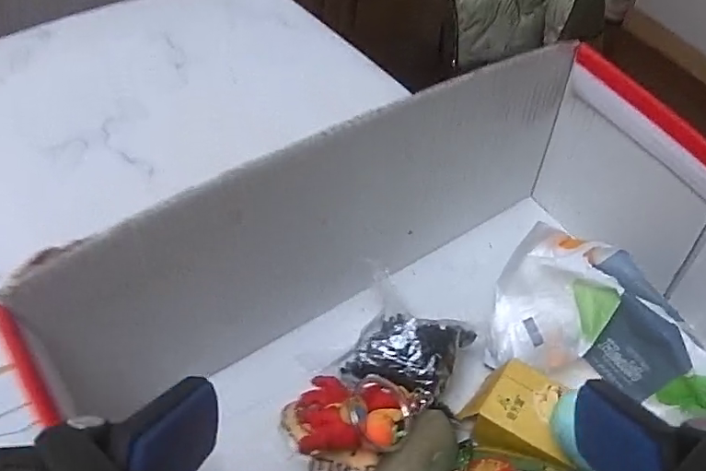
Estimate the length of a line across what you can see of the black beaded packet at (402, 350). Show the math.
Actual size ≈ 4.2 cm
Edge pixels: (360, 335), (452, 369)
Apparent size = √((452 − 360)² + (369 − 335)²) = 98 px
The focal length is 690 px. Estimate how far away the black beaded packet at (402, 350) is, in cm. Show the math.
Distance = focal length × actual size ÷ apparent size = 690 × 4.2 ÷ 98 = 29.6 cm
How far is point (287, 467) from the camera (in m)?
0.277
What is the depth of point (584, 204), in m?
0.363
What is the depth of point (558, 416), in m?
0.260
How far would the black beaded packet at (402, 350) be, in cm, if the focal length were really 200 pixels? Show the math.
Distance = focal length × actual size ÷ apparent size = 200 × 4.2 ÷ 98 = 8.6 cm
